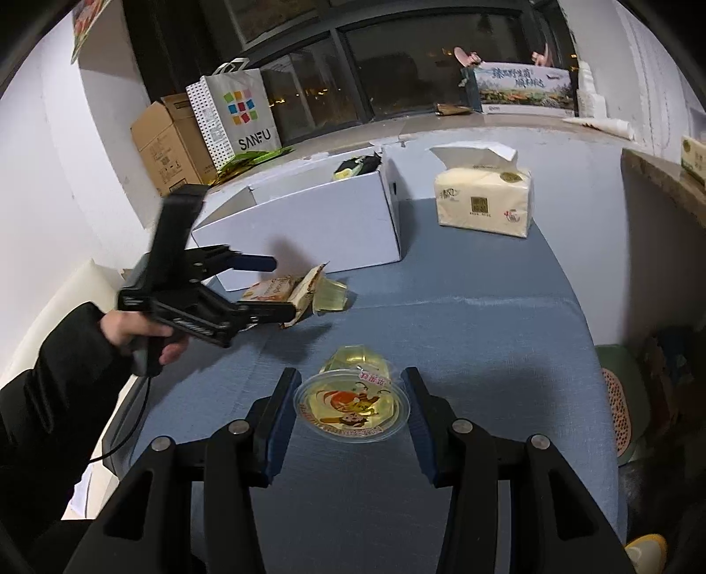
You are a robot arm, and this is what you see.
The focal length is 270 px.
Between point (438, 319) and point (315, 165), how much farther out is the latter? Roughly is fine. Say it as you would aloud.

Twenty centimetres.

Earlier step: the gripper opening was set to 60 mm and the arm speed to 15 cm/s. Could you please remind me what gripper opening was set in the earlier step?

It was 60 mm.

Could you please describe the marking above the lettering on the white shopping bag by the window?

It is a cluster of small squares in several bright colours.

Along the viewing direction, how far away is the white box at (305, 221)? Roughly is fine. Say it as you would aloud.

Thirty-two centimetres.

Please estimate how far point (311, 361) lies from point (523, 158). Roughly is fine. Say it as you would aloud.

Forty-eight centimetres.

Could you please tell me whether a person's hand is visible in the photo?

Yes, on the left.

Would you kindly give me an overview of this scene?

A black gripper is positioned around a small clear cup with a printed lid on a blue-grey covered table. Behind it are a snack packet, an open white box and a pack of tissues, with a windowsill and dark windows beyond. On the left, someone in dark sleeves is holding another black gripper device.

